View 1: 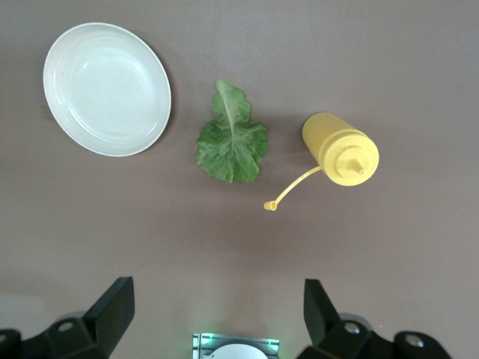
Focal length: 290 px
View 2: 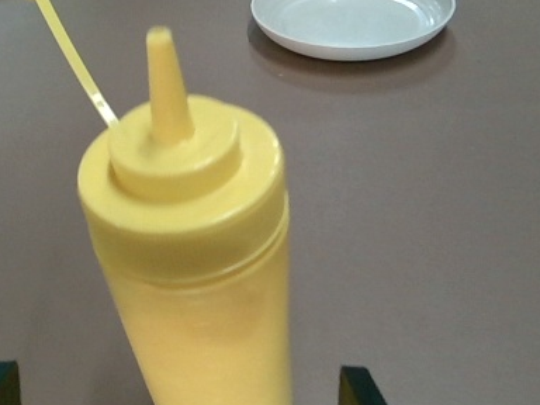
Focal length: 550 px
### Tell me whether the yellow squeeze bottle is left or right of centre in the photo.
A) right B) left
B

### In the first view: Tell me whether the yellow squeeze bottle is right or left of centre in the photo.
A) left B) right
B

